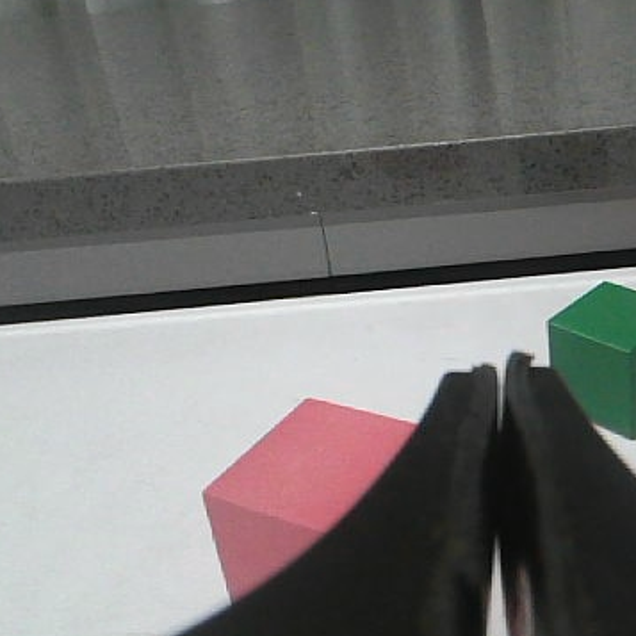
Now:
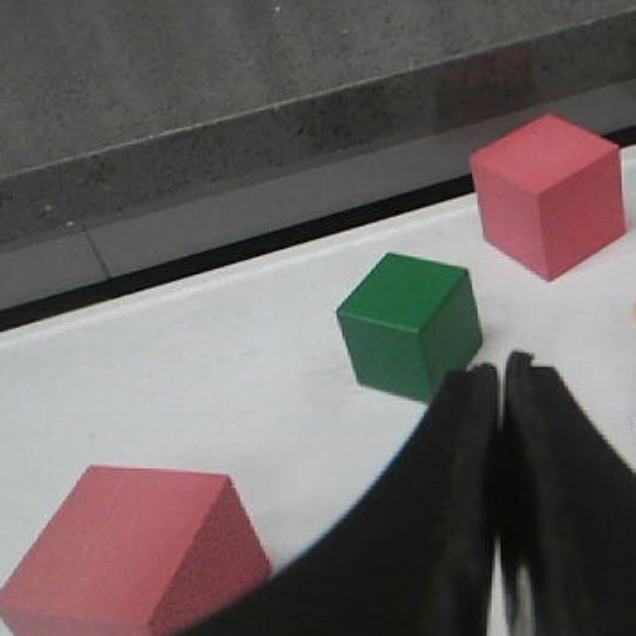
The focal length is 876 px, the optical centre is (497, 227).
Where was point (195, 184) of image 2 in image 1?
[428, 198]
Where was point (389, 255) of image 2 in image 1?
[605, 283]
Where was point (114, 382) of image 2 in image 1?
[320, 362]
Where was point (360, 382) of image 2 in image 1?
hidden
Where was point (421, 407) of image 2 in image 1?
[614, 440]
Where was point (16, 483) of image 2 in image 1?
[219, 429]
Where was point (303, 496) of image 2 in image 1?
hidden
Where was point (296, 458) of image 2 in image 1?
hidden
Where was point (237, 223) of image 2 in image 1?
[455, 246]
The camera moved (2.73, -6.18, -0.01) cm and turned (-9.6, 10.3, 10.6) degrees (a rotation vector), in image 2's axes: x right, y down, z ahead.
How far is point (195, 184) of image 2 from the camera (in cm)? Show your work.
Match in image 1: (428, 198)
Lens distortion: small
With the camera's turn undone = (428, 198) rotated by (9.6, -10.3, -10.6) degrees = (245, 75)
Disparity in y = 75 - 184 = -109 px
Pixels from centre = 75 - 227 = -152 px
Depth = (focal length · move down - pixels from centre · move ahead) / disparity = (876 · (-6.18) - (-152) · (-0.01)) / (-109) = (-5413.68 - 1.52) / (-109) = -5415.2 / (-109) = 49.7 cm
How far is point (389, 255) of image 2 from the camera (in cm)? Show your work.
Match in image 1: (605, 283)
Lens distortion: small
With the camera's turn undone = (605, 283) rotated by (9.6, -10.3, -10.6) degrees = (442, 130)
Disparity in y = 130 - 255 = -125 px
Pixels from centre = 130 - 227 = -97 px
Depth = (focal length · move down - pixels from centre · move ahead) / disparity = (876 · (-6.18) - (-97) · (-0.01)) / (-125) = (-5413.68 - 0.97) / (-125) = -5414.65 / (-125) = 43.3 cm
